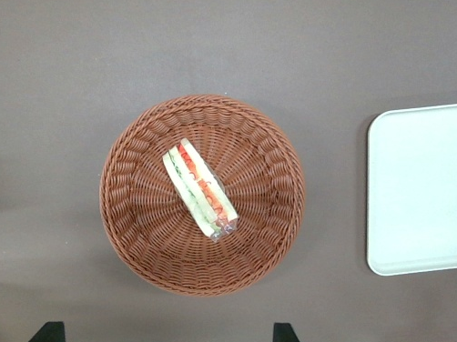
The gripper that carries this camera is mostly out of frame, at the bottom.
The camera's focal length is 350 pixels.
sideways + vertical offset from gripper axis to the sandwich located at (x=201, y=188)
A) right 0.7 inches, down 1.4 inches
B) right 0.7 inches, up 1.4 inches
B
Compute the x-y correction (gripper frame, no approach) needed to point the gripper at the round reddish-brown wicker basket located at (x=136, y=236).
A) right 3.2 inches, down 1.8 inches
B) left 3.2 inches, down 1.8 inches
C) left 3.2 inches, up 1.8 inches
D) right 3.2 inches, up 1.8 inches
B
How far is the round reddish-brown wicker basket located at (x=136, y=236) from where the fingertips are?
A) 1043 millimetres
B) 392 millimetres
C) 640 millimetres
B
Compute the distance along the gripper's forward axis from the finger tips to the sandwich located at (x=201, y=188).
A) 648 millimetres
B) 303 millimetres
B
